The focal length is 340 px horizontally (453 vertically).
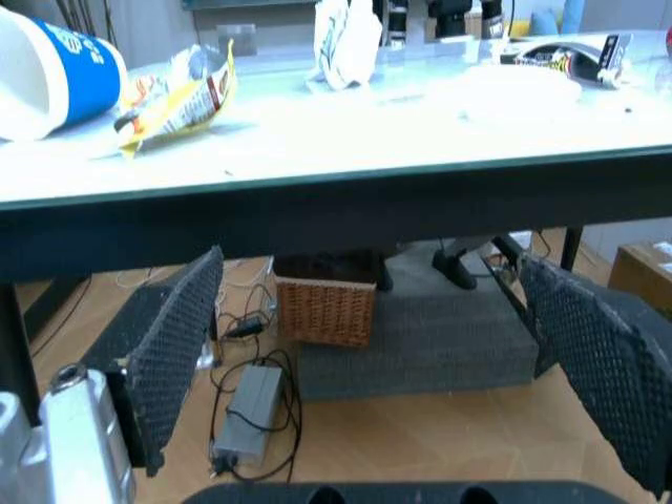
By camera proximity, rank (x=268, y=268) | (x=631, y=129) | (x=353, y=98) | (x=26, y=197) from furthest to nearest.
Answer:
(x=268, y=268), (x=353, y=98), (x=631, y=129), (x=26, y=197)

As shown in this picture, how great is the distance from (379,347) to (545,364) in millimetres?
547

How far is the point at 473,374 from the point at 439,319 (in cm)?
17.1

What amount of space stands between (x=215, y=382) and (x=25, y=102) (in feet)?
3.227

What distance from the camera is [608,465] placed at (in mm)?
904

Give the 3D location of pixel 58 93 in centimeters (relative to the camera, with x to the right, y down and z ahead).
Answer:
(-23.8, -10.0, 28.9)

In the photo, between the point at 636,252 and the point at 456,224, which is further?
the point at 636,252

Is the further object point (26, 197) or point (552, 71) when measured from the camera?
point (552, 71)

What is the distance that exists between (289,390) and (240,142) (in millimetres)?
959

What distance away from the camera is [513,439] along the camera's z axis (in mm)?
970

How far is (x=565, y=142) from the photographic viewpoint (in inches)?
8.79

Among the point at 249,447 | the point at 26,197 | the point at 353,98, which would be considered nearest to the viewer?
the point at 26,197

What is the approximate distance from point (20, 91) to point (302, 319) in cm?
82.4

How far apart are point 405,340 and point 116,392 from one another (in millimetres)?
1098

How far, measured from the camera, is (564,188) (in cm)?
21.7

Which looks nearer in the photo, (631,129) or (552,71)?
(631,129)

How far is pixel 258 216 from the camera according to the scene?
0.210m

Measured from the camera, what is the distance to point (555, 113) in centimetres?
27.4

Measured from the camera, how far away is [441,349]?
42.47 inches

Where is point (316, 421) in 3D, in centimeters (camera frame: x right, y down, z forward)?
(-5.5, 39.8, 103.9)

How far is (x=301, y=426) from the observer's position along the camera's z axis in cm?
102.5

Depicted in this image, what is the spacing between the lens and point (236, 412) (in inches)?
39.94

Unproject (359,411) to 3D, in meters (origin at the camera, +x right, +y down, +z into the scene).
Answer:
(0.079, 0.380, 1.059)
